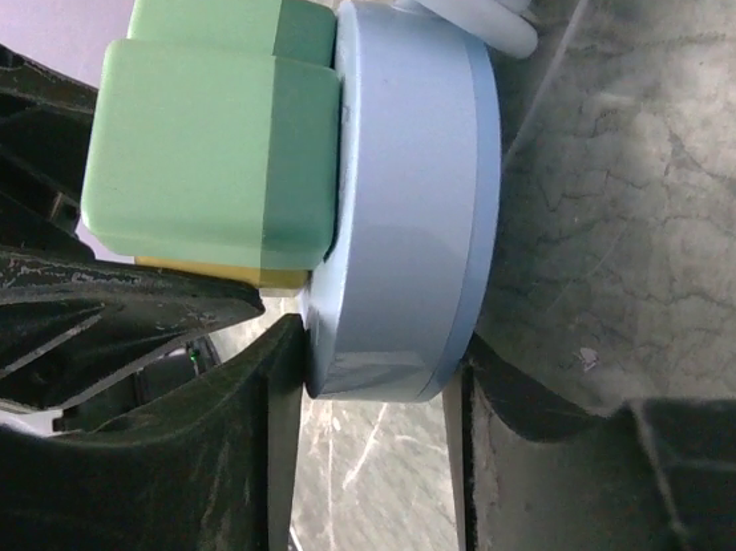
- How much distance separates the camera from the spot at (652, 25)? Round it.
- Somewhere near 4 in.
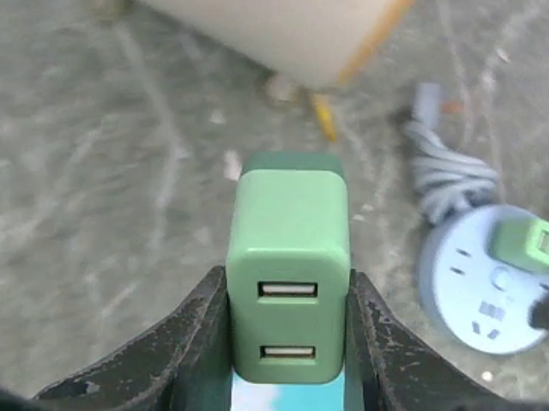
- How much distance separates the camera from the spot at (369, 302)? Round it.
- Somewhere near 5 in.
